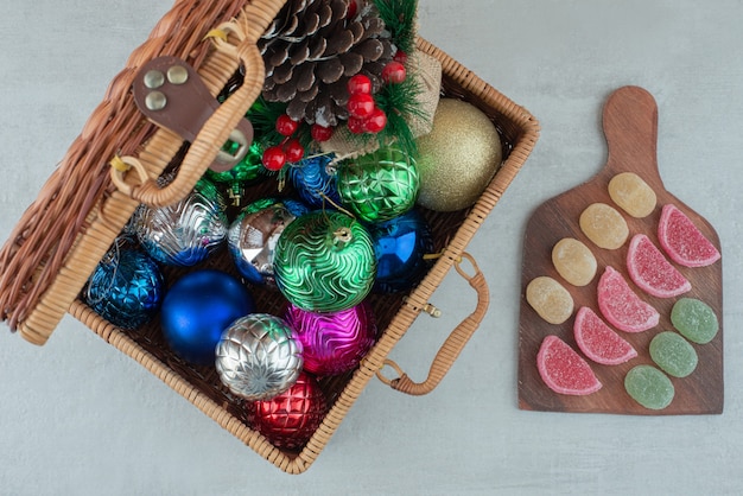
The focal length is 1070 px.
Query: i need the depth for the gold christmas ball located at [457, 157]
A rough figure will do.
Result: 68 centimeters.
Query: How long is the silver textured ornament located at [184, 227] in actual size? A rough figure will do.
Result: 6 centimeters.
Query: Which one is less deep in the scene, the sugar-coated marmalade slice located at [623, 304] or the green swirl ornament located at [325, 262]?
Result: The green swirl ornament.
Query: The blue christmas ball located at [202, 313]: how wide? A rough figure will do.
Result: 6 centimeters.
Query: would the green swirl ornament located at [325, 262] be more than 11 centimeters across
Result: No.
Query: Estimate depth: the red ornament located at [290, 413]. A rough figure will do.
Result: 69 centimeters.
